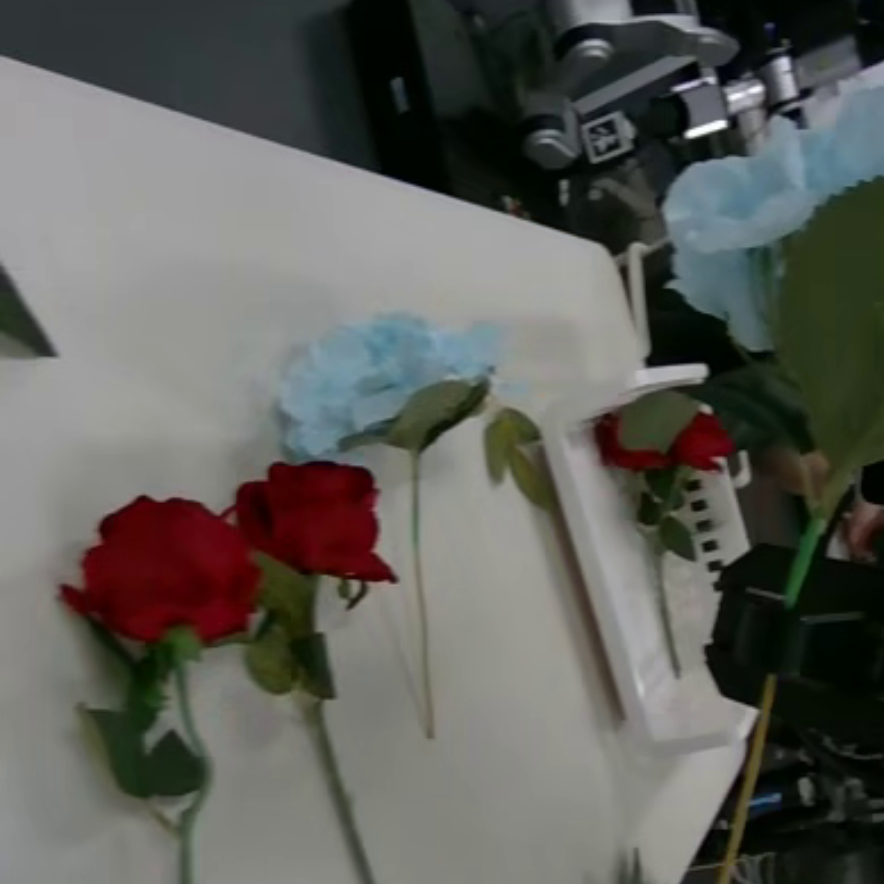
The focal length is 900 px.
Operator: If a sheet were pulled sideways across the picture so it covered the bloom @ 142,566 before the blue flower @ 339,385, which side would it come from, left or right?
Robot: left
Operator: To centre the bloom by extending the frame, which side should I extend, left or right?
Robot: left
